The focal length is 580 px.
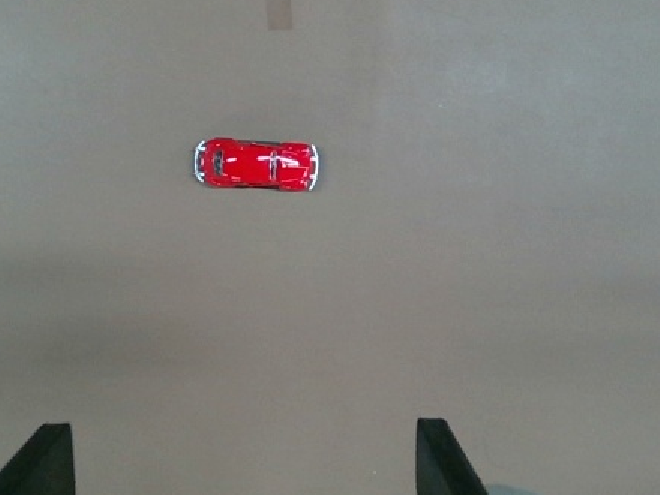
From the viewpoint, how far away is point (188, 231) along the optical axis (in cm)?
56.5

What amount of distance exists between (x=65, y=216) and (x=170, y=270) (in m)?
0.115

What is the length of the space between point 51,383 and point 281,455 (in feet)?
0.807

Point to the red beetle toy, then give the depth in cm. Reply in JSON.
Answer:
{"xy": [255, 164], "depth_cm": 53.1}

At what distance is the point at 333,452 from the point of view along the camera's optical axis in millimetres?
618

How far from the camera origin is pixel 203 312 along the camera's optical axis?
58.0 cm

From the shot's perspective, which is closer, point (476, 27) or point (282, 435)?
point (476, 27)

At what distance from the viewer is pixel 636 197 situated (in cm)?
60.2

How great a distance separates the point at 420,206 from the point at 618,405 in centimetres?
30.0

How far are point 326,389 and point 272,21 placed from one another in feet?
1.209

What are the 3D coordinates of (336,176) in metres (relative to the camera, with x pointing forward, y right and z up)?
(0.570, 0.006, 0.070)

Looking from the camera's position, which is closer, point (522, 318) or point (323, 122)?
point (323, 122)

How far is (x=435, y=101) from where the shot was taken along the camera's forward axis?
56.6 cm

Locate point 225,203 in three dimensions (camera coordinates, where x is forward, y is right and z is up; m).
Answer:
(0.564, -0.103, 0.044)

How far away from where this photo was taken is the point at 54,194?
0.545m

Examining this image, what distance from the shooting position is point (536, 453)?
0.639 metres

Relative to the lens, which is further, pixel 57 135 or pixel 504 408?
pixel 504 408

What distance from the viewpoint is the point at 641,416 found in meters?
0.643
